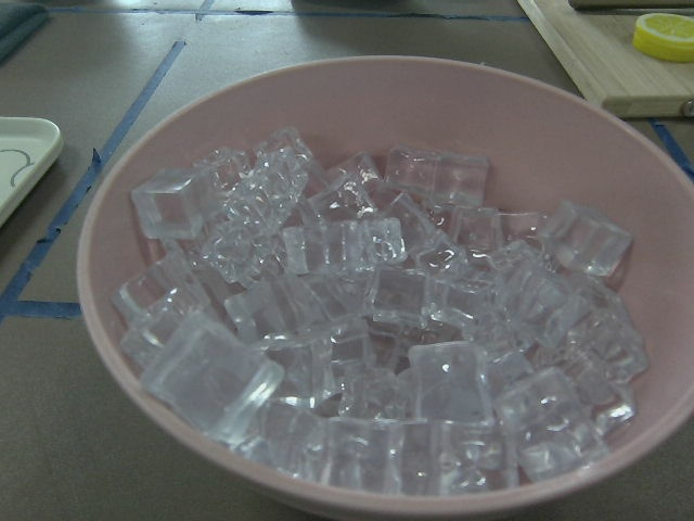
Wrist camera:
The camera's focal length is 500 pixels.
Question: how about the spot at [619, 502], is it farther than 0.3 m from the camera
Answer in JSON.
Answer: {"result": false}

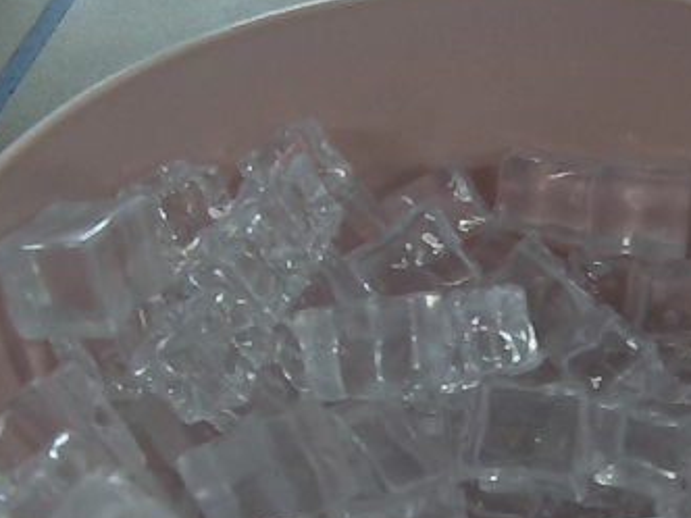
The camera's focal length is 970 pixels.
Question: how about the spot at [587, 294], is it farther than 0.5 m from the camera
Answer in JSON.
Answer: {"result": false}

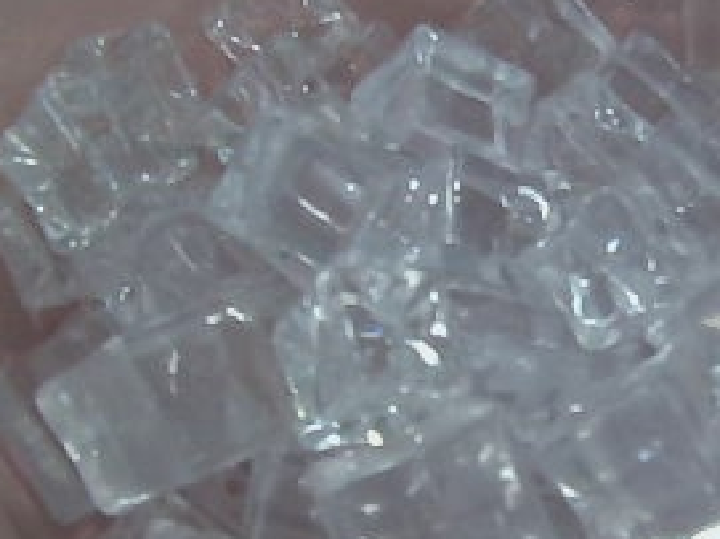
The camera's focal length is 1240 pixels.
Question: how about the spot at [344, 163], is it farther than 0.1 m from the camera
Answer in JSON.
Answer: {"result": true}

